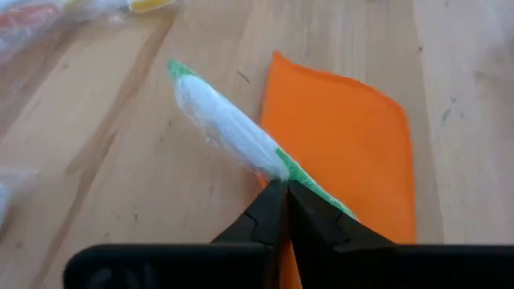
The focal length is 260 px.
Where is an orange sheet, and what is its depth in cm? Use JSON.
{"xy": [336, 124], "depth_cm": 15.9}
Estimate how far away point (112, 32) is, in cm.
16.0
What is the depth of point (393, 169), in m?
0.153
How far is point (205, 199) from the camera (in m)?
0.127
